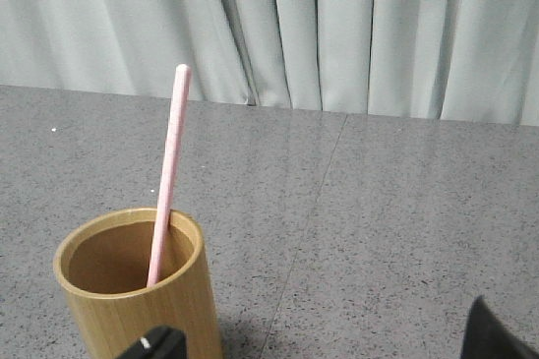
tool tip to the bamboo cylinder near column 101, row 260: 0.24 m
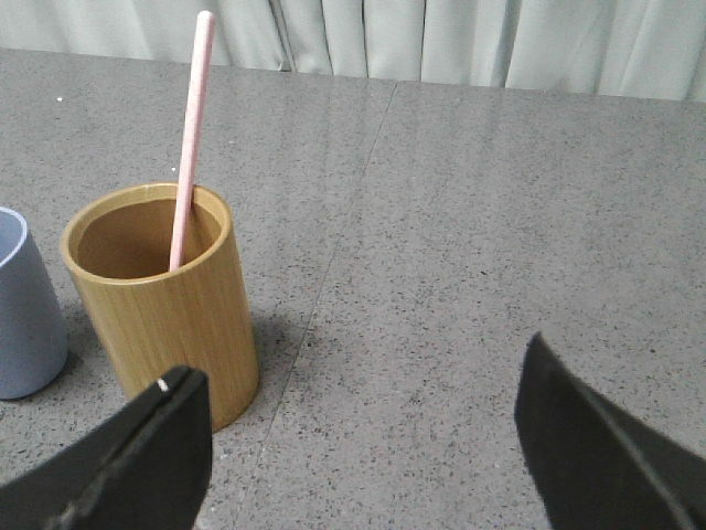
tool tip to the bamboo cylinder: 0.17 m
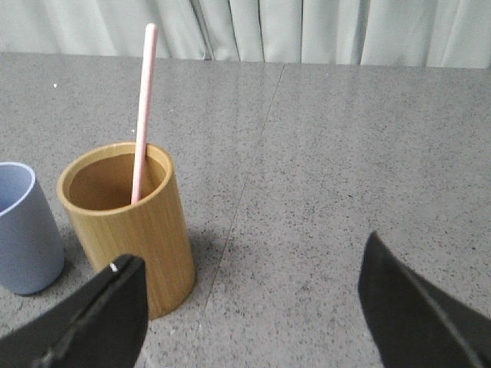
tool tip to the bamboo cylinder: 0.17 m
